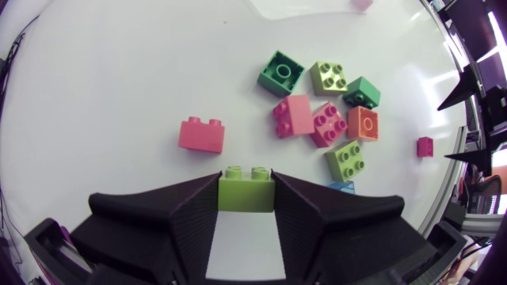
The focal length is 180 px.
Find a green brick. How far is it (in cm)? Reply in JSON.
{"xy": [344, 157], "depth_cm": 14.7}
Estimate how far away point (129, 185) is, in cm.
13.6
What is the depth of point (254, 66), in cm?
17.0
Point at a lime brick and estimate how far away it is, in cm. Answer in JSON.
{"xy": [326, 71], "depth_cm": 15.7}
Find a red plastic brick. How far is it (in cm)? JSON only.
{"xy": [201, 135], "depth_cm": 12.2}
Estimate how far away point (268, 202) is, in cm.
9.6
